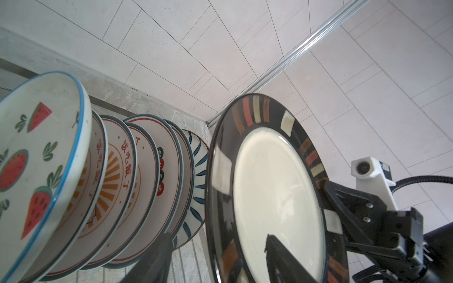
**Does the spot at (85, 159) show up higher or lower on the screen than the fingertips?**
higher

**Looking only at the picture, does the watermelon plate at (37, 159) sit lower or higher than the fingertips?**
higher

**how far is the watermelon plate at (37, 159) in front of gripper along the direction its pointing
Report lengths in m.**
0.059 m

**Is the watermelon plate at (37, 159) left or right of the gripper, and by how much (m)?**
left by 0.163 m

